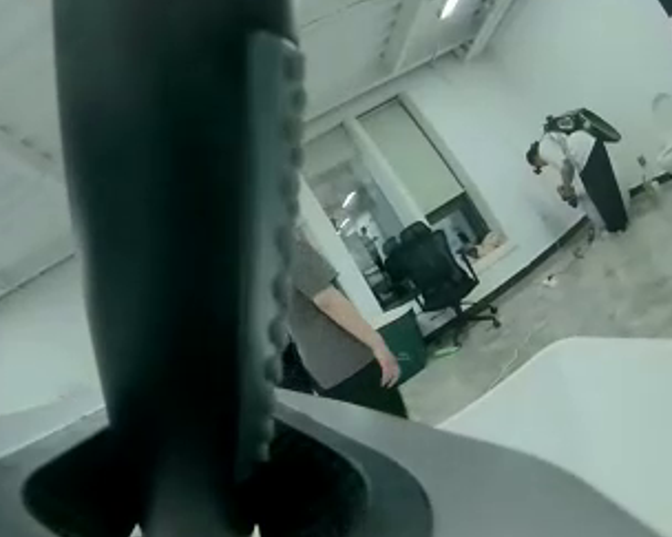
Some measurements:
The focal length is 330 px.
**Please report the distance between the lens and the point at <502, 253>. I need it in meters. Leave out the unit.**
3.604

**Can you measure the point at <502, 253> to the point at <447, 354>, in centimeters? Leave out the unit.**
135.8

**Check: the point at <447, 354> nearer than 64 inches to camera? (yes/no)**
no

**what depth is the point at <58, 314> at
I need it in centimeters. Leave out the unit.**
280.7

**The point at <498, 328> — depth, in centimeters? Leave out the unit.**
282.1

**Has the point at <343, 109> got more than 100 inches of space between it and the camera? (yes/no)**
yes

